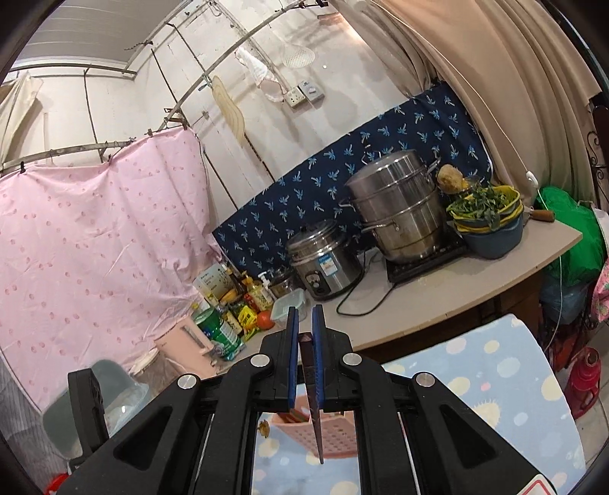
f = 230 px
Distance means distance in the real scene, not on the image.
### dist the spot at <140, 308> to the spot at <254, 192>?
Around 83.2 centimetres.

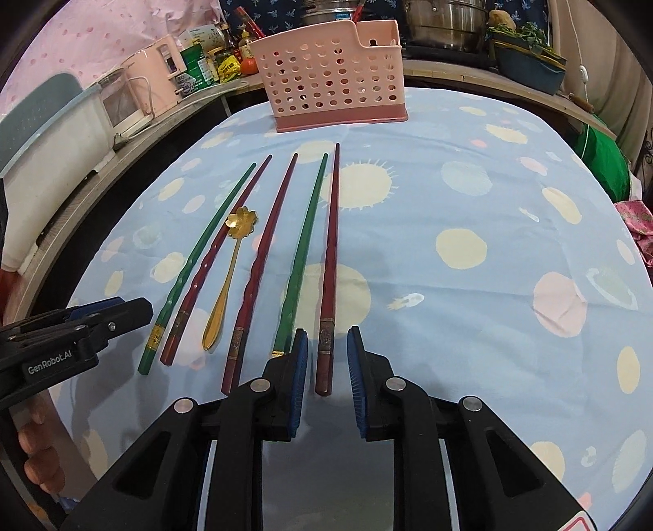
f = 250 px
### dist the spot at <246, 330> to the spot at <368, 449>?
Around 9.3 centimetres.

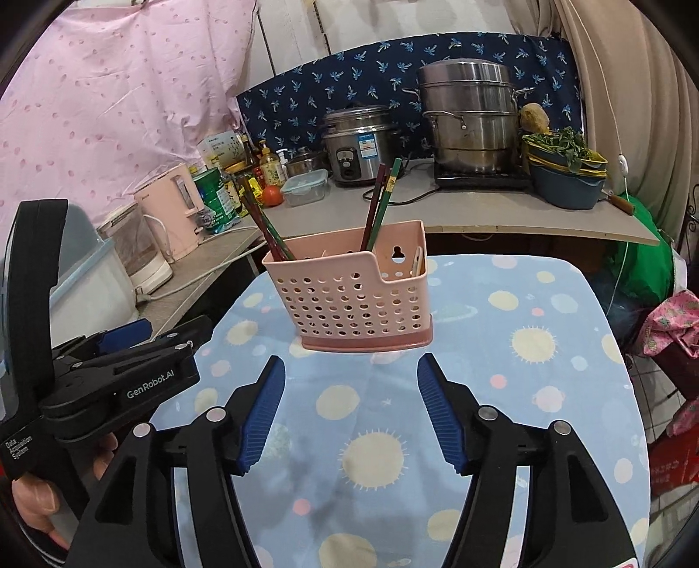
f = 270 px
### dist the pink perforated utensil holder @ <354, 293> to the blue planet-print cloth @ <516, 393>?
Around 21.5 centimetres.

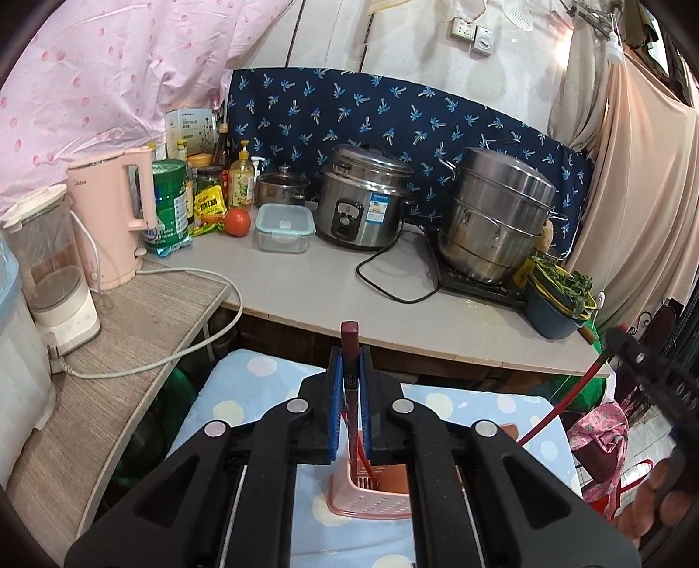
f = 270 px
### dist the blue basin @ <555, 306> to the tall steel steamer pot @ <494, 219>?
Around 27.4 centimetres.

